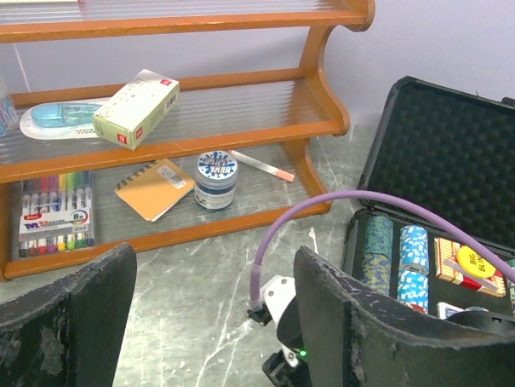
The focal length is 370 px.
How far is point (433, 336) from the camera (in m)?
0.06
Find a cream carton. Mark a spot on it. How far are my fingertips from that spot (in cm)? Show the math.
Where the fingertips would meet: pixel (214, 250), depth ≈ 14.9 cm
Cream carton: pixel (131, 112), depth ≈ 43.0 cm
Forward = object depth - fingertip depth = 43.0 - 14.9 = 28.1 cm
Right of the fingertips ≈ -10.9 cm
Down from the fingertips ≈ -12.7 cm
Straight-line distance = √(forward² + right² + down²) = √(28.1² + (-10.9)² + (-12.7)²) = 32.7 cm
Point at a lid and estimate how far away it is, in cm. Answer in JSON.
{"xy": [487, 161], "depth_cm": 56.1}
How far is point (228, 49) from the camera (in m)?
0.64
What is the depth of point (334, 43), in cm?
63.8
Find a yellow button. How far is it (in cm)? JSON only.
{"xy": [472, 268], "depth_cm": 49.3}
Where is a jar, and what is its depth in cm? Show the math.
Location: (216, 165)
Edge pixels: (195, 179), (236, 181)
Apparent size = √((236 - 195)² + (181 - 179)²) = 41 px
Physical size ≈ 5.9 cm
Depth = focal length × physical size / apparent size = 370 × 5.9 / 41 = 53.2 cm
